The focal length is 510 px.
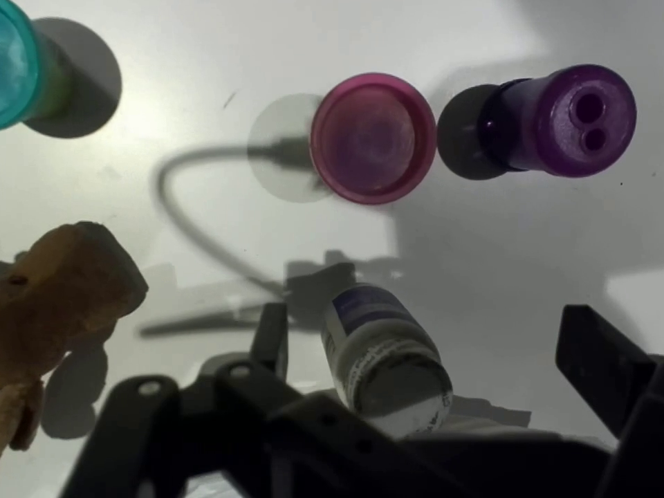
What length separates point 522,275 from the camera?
0.930ft

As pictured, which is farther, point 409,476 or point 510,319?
point 510,319

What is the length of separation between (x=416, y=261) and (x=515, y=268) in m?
0.06

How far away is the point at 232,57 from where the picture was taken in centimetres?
23.8

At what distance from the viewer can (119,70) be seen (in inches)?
9.15

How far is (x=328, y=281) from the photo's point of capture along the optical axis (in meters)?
0.27

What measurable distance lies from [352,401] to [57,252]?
0.14 metres

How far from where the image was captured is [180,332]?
0.26 metres

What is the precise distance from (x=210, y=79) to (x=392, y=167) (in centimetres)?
9.9

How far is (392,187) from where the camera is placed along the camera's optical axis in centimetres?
20.6

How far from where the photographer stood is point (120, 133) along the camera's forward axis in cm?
23.8

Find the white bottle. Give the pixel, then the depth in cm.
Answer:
(379, 353), 19.4 cm

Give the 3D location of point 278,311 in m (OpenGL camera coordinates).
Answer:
(-0.016, -0.018, -0.148)

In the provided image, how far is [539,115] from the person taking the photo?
0.21 m

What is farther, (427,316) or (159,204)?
(427,316)

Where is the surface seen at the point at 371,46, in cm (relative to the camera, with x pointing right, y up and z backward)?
(1.9, 9.8, -24.5)

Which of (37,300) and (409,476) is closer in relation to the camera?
(409,476)

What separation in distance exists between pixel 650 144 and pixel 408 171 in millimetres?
159
